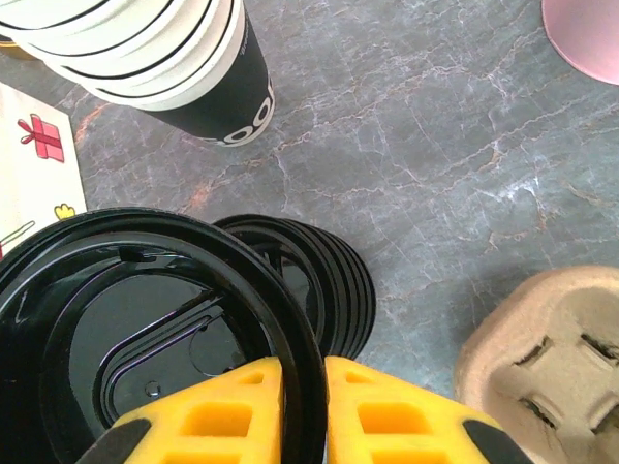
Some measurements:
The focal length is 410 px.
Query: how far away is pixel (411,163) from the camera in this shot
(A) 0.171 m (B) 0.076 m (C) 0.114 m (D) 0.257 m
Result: D
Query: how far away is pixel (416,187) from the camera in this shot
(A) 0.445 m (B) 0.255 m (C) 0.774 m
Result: B
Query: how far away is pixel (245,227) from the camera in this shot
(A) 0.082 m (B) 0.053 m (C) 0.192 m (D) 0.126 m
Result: C
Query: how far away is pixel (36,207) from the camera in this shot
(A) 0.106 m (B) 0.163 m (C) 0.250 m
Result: C
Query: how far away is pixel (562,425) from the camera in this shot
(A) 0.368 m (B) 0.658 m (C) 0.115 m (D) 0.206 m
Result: D
